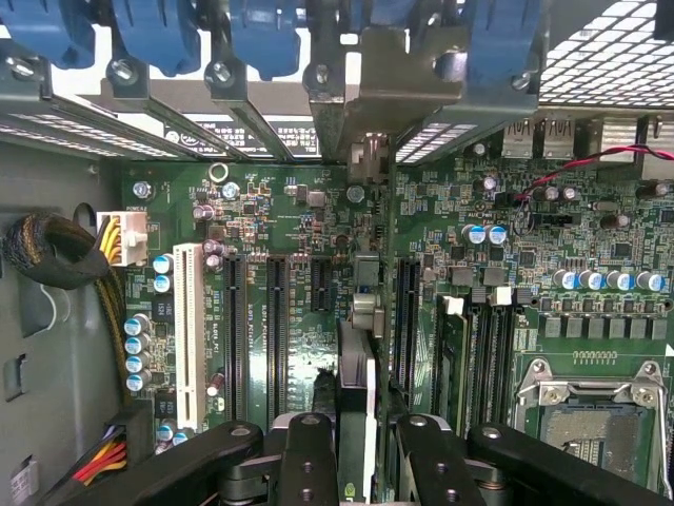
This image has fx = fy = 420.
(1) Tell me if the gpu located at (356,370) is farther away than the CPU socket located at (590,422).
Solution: no
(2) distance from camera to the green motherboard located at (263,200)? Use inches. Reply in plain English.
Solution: Estimated at 7.7 inches.
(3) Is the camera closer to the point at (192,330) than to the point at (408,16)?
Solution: no
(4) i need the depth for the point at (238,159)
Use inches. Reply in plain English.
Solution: Maybe 7.5 inches.
